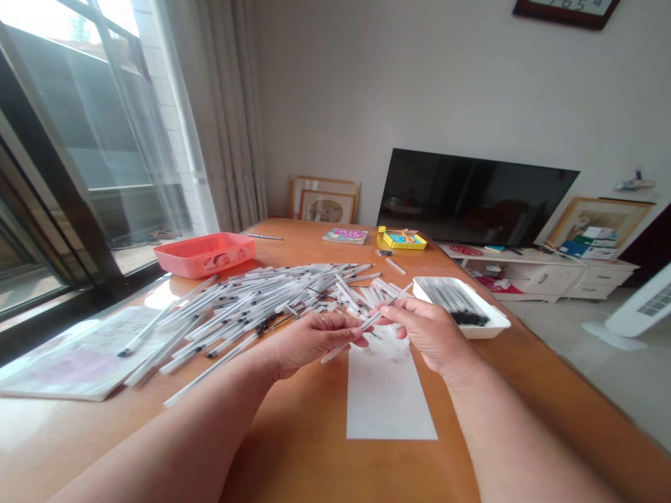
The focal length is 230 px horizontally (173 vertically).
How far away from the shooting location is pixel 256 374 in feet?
0.789

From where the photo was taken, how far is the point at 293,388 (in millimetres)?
299

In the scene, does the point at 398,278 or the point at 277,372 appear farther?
the point at 398,278

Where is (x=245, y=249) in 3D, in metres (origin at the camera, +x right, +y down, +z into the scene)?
(-0.239, -0.006, 0.666)

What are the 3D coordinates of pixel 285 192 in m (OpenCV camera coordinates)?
(-0.361, -0.591, 1.856)

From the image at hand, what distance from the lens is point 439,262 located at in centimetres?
78.1

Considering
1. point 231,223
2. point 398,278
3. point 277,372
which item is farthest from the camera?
point 231,223

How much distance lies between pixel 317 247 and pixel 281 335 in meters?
0.614

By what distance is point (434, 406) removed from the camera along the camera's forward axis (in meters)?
0.271

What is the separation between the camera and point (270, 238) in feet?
3.080

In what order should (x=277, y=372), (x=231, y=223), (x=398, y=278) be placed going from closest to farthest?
(x=277, y=372) < (x=398, y=278) < (x=231, y=223)

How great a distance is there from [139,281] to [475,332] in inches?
46.59

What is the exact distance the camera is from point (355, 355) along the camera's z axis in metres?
0.357

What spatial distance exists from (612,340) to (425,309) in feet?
7.892

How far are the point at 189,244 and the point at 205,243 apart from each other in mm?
38

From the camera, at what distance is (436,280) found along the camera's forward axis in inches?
21.19

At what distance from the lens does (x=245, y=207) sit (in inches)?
51.15

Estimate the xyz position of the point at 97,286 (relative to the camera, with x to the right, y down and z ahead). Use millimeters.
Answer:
(-843, 169, 933)

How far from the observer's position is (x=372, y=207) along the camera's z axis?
166.3cm

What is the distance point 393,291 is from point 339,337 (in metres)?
0.298

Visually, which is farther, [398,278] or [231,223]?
[231,223]

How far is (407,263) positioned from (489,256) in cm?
141.0
